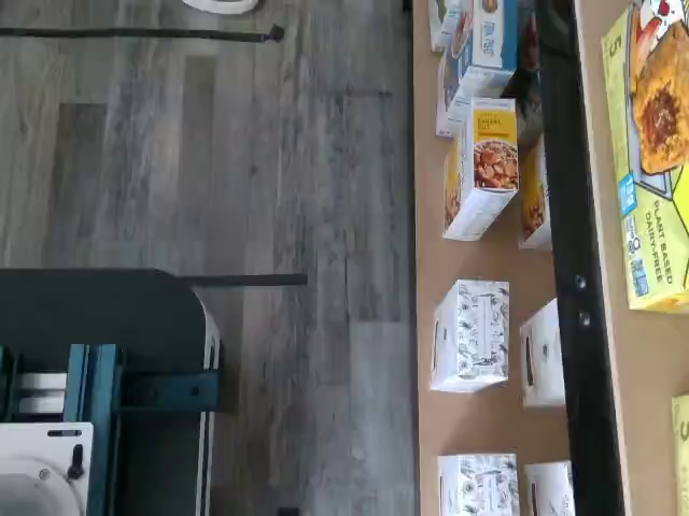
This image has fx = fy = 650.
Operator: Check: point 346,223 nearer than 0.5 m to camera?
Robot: No.
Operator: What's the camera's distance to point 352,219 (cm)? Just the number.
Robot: 90.4
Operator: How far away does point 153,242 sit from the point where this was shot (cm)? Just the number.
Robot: 89.1
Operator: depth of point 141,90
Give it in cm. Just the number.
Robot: 95.4
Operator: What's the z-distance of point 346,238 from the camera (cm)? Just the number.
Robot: 89.7
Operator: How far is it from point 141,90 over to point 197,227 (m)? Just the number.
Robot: 0.230
